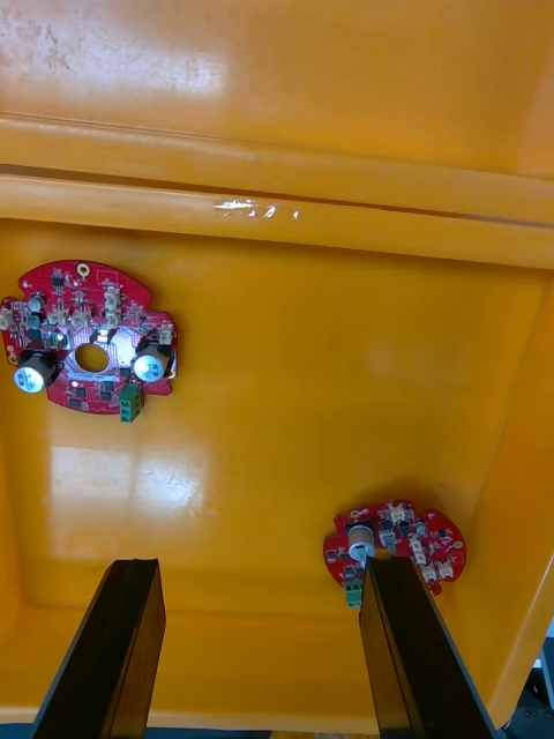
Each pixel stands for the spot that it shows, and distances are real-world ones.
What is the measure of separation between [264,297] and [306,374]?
5.1 centimetres

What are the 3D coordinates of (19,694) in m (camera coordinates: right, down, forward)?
(-0.150, 0.204, 0.272)

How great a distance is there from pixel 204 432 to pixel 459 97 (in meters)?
0.217

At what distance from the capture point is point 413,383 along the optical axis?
26.1 cm

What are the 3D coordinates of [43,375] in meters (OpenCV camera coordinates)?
(-0.114, 0.009, 0.232)

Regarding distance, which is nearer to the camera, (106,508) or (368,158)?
(368,158)

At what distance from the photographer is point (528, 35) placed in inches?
7.92

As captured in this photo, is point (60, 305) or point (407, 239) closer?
point (407, 239)

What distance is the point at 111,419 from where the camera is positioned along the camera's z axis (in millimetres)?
266

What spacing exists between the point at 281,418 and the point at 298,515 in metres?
0.073

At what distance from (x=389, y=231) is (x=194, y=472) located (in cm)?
18.6

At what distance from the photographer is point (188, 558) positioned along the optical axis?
306 millimetres

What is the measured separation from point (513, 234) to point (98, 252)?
18.7 centimetres

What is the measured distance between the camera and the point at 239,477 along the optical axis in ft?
0.926

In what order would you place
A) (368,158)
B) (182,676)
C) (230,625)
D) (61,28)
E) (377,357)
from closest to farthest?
(368,158)
(61,28)
(377,357)
(182,676)
(230,625)

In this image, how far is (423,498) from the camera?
292mm

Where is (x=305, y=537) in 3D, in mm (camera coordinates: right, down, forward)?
(26, 119, 301)

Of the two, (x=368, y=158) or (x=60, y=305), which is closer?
(x=368, y=158)

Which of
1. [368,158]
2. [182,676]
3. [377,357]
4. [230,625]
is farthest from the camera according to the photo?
[230,625]

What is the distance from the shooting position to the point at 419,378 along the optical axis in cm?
26.0

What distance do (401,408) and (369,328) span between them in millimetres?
54

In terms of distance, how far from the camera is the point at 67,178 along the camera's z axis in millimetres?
160

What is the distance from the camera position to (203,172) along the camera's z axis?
160 mm
